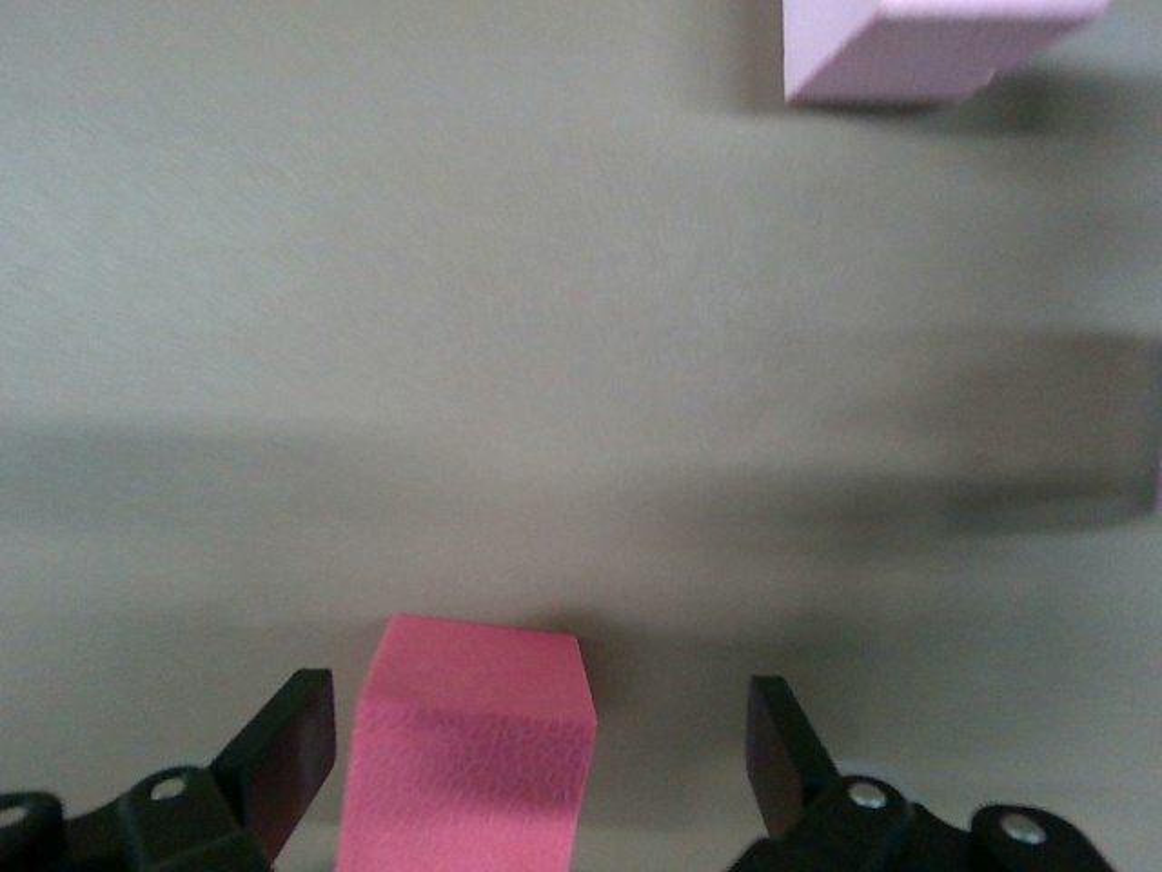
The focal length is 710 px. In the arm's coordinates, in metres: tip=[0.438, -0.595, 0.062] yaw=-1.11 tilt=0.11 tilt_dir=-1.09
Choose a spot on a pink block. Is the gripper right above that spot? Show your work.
Pink block: at (474, 716)
Going straight down, the gripper lands at: (540, 685)
Gap right in the picture ≈ -0.015 m
Gap up in the picture ≈ -0.001 m
Picture right, in the arm's axes = (cos(yaw), sin(yaw)) = (cos(-1.11), sin(-1.11)) = (0.445, -0.896)
Picture up, in the arm's axes = (-sin(yaw), cos(yaw)) = (0.896, 0.445)
Move = gap right · picture right + gap up · picture up = -0.015 · (0.445, -0.896) + (-0.001) · (0.896, 0.445) = (-0.008, 0.013) m
Target = tip + move = (0.438, -0.595) + (-0.008, 0.013) = (0.430, -0.582) m
Distance to move = √((-0.008)² + 0.013²) = 0.015 m
Lined up (within 0.02 m)? 0.015 < 0.02, so yes
